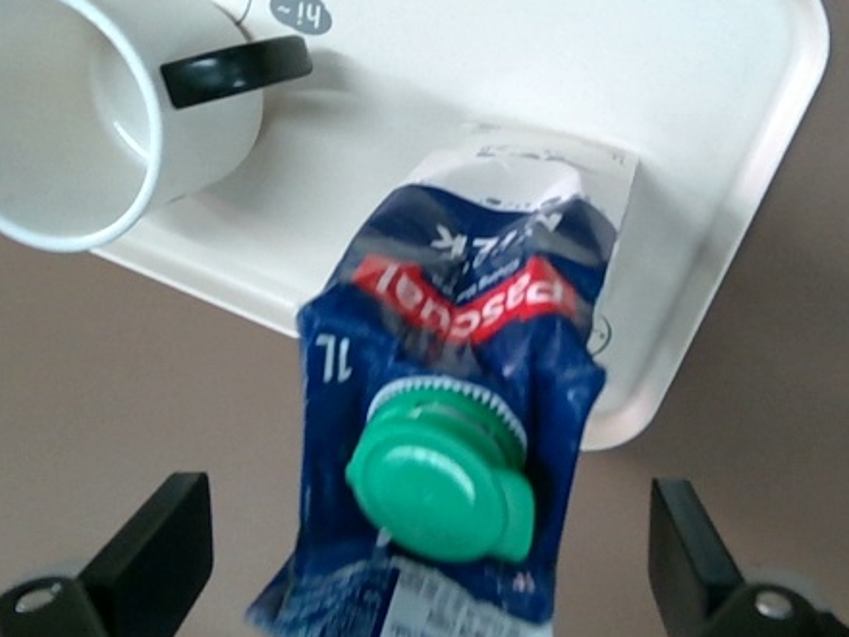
From the camera's perspective, is 'to the right of the cup' a wrong description of where the green cap at [433, 473] is?
Answer: no
For a person standing where the camera is and facing the same way, which hand, left or right, is nearer to the cup?
Answer: left
In a smallest-to-largest lineup, would putting the cup before the green cap at [433, 473] be a mistake?
Answer: yes
Set down on a tray, which would leave more free space on it, the green cap at [433, 473] or the cup?
Answer: the green cap
Suppose the green cap at [433, 473] and the cup traded spots. Would the green cap at [433, 473] then be nearer the camera than the cup?
Answer: no
Using top-left origin pixel coordinates, which of the cup or the green cap at [433, 473] has the maximum vertical coordinate?
Answer: the green cap
